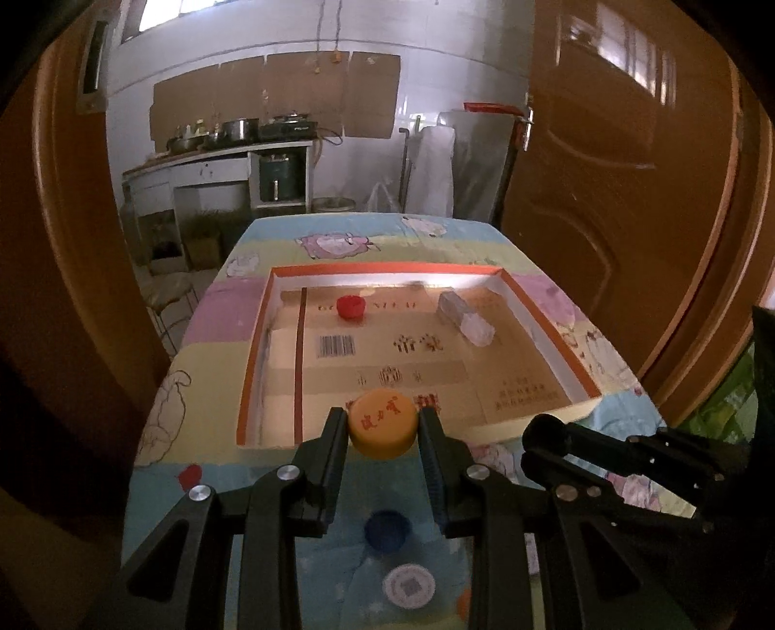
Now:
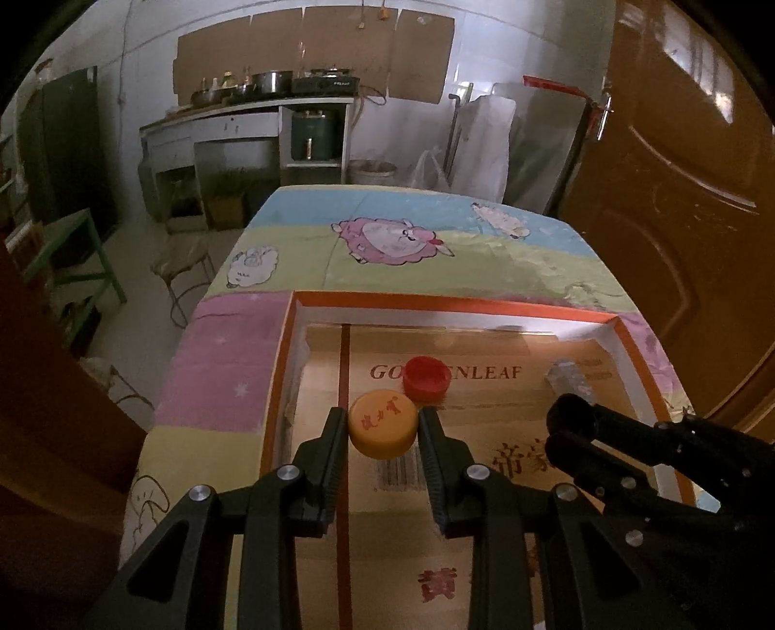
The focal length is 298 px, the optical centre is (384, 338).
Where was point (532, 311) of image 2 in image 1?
[430, 268]
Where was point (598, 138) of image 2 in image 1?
[525, 149]
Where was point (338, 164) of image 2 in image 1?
[302, 202]
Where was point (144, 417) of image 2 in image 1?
hidden
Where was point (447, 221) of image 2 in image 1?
[378, 230]
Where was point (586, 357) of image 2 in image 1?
[477, 297]
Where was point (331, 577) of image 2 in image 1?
[290, 406]
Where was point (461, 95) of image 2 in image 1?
[410, 128]
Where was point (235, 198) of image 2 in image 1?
[212, 239]
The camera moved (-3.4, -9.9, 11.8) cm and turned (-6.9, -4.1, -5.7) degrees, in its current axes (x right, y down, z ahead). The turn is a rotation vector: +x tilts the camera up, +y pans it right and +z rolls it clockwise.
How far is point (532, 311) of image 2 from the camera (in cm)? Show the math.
Match in image 1: (430, 268)
Lens distortion: too large to triangulate
Depth by eye ≈ 22.0 cm
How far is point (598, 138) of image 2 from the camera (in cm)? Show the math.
Match in image 1: (525, 149)
Lens distortion: too large to triangulate
Depth by eye ≈ 59.0 cm
